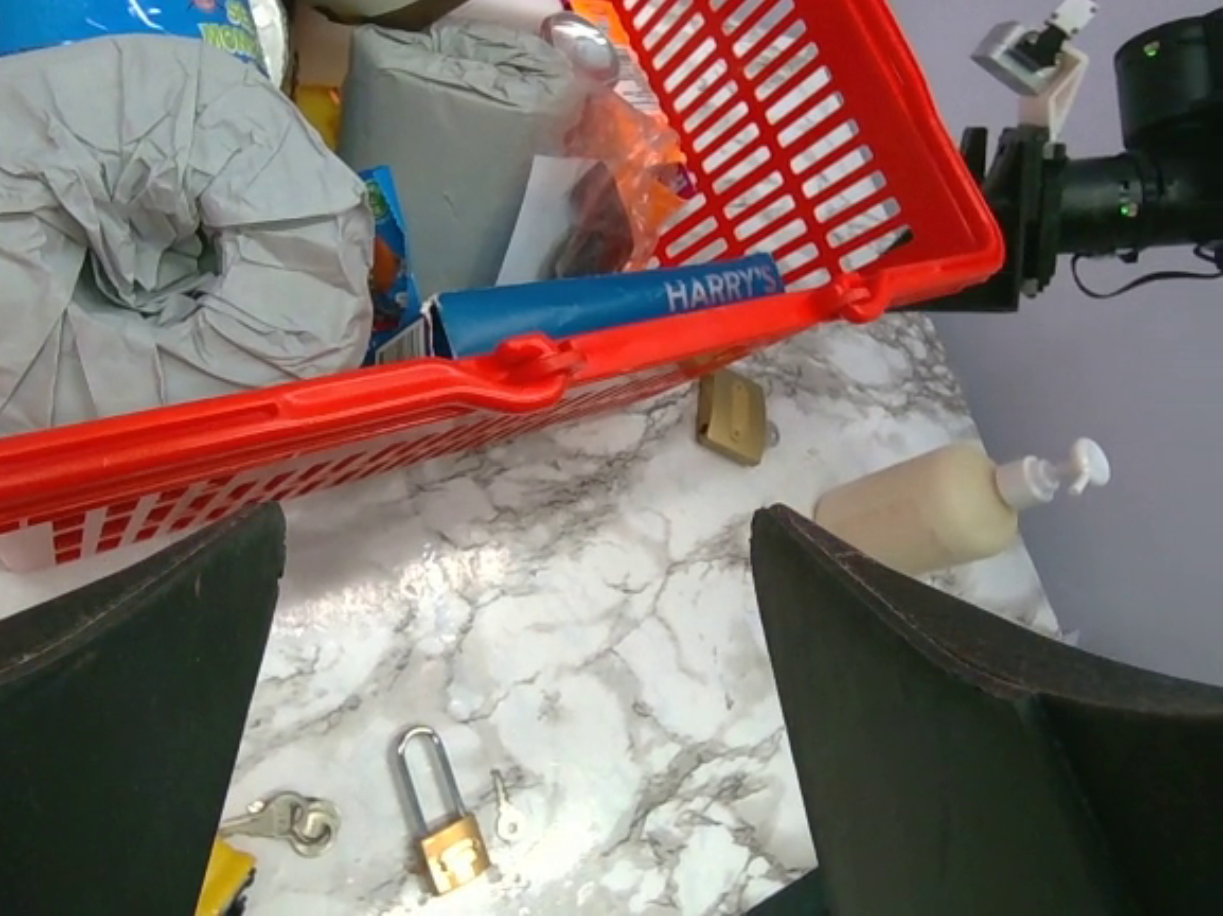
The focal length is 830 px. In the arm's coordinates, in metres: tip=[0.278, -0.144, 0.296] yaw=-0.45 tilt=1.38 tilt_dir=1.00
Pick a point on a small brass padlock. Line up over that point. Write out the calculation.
Small brass padlock: at (452, 851)
Spot straight below the gripper: (204, 709)
Offset right in the image ≈ 0.120 m
Offset up in the image ≈ -0.057 m
Image right, in the arm's axes = (cos(yaw), sin(yaw)) = (cos(-0.45), sin(-0.45)) = (0.900, -0.435)
Image up, in the arm's axes = (-sin(yaw), cos(yaw)) = (0.435, 0.900)
Move = offset right * image right + offset up * image up = 0.120 * (0.900, -0.435) + (-0.057) * (0.435, 0.900) = (0.083, -0.104) m
New position = tip + move = (0.278, -0.144) + (0.083, -0.104) = (0.361, -0.248) m
Length of the move = sqrt(0.083^2 + (-0.104)^2) = 0.133 m
Already lined up (within 0.02 m)? 0.133 >= 0.02, so no
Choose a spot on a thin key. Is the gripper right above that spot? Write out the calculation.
Thin key: at (509, 819)
Spot straight below the gripper: (204, 709)
Offset right in the image ≈ 0.155 m
Offset up in the image ≈ -0.043 m
Image right, in the arm's axes = (cos(yaw), sin(yaw)) = (cos(-0.45), sin(-0.45)) = (0.900, -0.435)
Image up, in the arm's axes = (-sin(yaw), cos(yaw)) = (0.435, 0.900)
Move = offset right * image right + offset up * image up = 0.155 * (0.900, -0.435) + (-0.043) * (0.435, 0.900) = (0.121, -0.106) m
New position = tip + move = (0.278, -0.144) + (0.121, -0.106) = (0.399, -0.250) m
Length of the move = sqrt(0.121^2 + (-0.106)^2) = 0.161 m
Lined up (within 0.02 m)? 0.161 >= 0.02, so no
